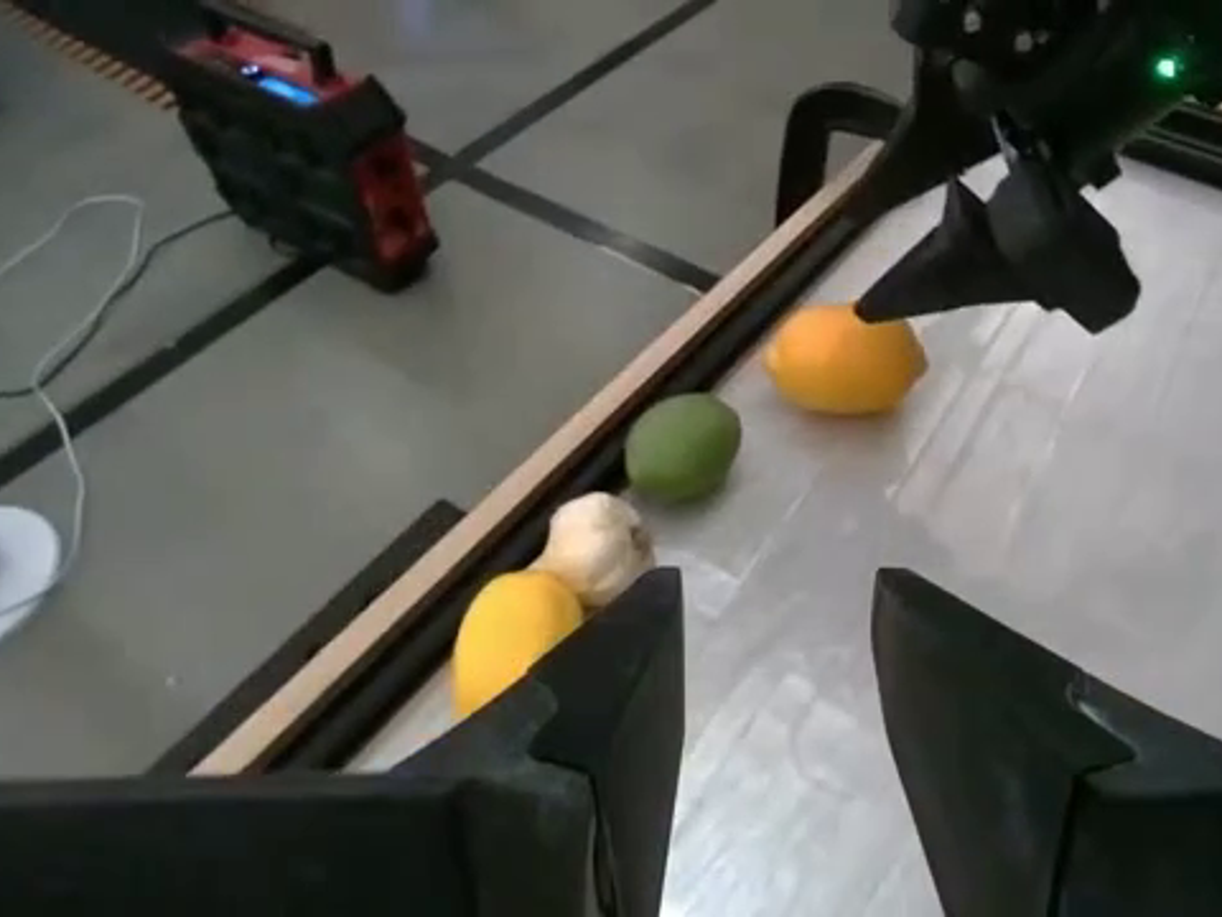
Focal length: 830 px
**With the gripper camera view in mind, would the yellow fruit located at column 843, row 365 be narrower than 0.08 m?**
yes

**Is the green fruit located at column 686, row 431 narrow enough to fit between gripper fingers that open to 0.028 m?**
no

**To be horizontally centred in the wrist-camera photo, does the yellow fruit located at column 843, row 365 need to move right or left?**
left

